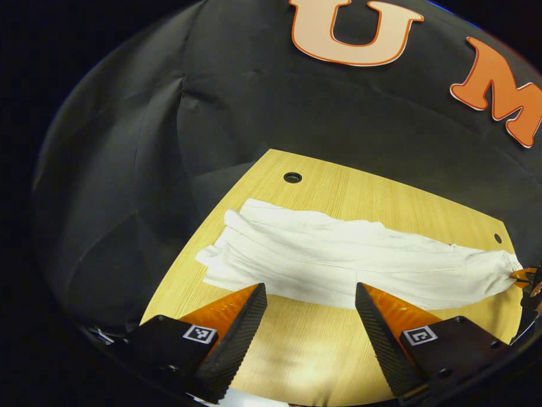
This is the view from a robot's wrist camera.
between point (243, 273) and point (257, 106) which is further from camera point (257, 106)
I'd like the distance from the camera to point (287, 278). 0.351 meters
In this picture, how far from the camera is point (346, 314)? 0.284 meters
